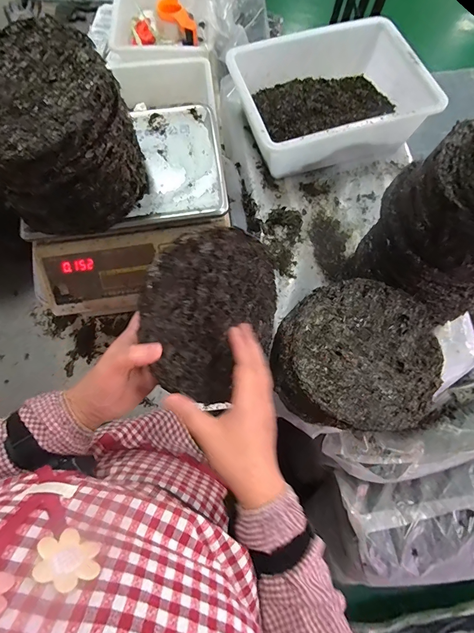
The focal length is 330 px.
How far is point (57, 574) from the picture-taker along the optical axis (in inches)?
7.90

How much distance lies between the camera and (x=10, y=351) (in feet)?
2.419

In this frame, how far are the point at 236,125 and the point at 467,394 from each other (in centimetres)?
76.3

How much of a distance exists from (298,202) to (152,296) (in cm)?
45.3

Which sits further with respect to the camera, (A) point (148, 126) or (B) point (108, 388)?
(A) point (148, 126)

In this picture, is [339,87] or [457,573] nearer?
[457,573]

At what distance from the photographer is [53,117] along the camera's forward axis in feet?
1.178

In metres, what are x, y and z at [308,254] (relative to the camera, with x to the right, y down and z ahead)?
(0.138, -0.119, 0.636)

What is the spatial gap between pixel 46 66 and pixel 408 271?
0.531 meters

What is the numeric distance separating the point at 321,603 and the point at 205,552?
123 mm

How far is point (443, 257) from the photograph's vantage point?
0.428 meters

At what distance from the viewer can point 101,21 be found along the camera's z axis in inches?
41.45

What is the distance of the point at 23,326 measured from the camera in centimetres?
75.0

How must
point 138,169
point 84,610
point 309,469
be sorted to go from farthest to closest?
point 309,469, point 138,169, point 84,610

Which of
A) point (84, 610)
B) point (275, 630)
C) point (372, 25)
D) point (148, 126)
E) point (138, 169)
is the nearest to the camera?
point (84, 610)

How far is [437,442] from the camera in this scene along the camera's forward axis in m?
0.629

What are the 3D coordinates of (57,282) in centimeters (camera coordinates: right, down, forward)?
(-30.3, -5.7, 55.3)

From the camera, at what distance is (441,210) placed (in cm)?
40.1

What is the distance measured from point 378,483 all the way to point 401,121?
0.652 meters

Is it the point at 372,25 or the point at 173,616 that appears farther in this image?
the point at 372,25

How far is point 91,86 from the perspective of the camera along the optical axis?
365 mm

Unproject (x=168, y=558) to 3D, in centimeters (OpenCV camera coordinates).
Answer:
(-5.0, 17.8, 24.1)

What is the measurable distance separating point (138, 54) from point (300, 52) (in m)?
0.479
